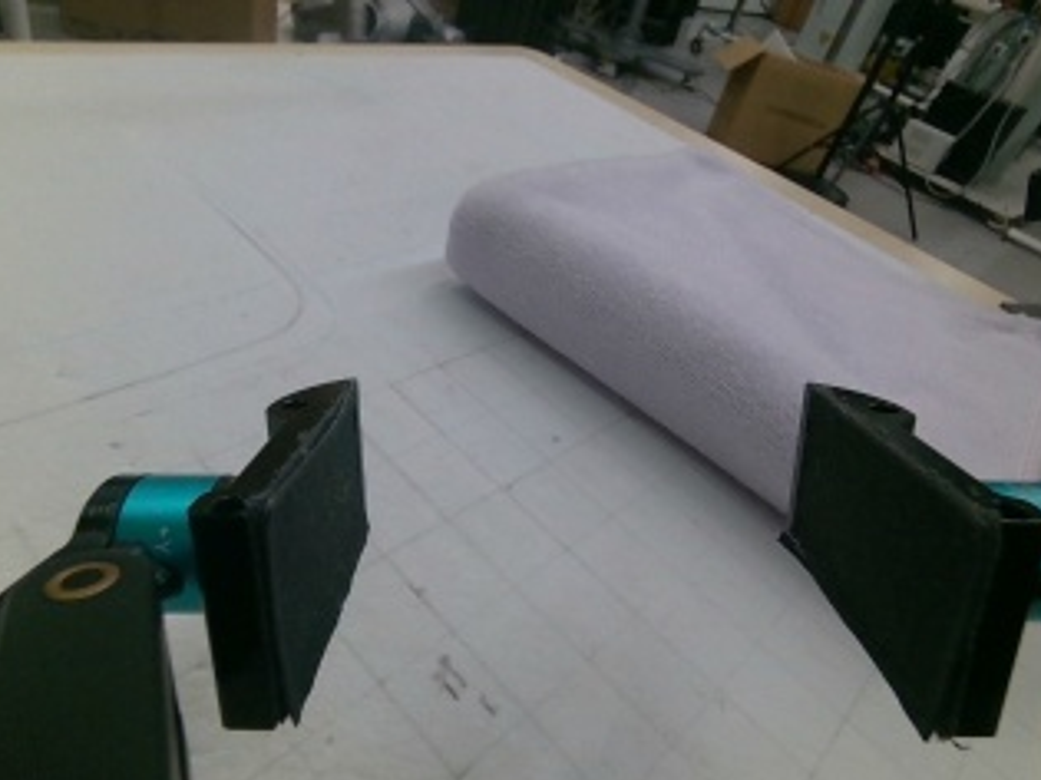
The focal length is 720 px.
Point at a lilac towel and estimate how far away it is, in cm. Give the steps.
Location: (705, 295)
Endpoints: (464, 202), (1040, 469)
Span in the image = √((1040 - 464)² + (469 - 202)²) = 635 px
Physical span ≈ 19.1 cm
Distance from the camera = focal length × physical span / span in the image = 720 × 19.1 / 635 = 21.7 cm
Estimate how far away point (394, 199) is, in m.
0.304
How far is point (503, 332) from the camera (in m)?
0.248
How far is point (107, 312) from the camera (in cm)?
20.4
